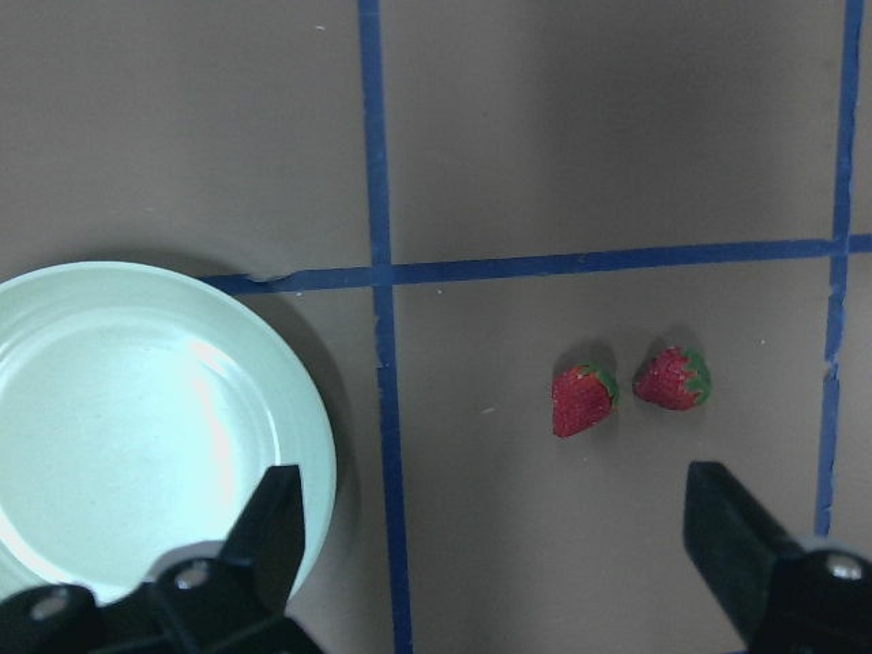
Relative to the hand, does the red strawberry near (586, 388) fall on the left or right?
right
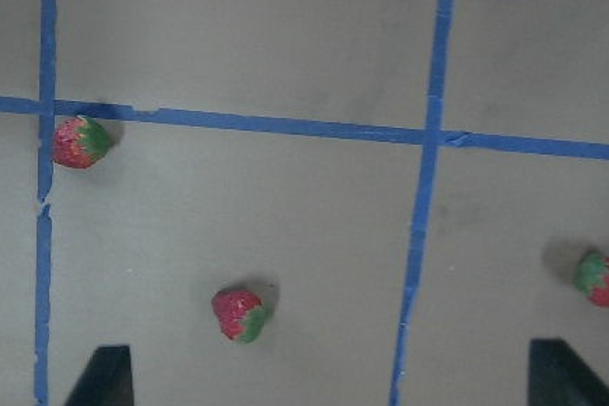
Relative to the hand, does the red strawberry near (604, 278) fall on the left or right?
right
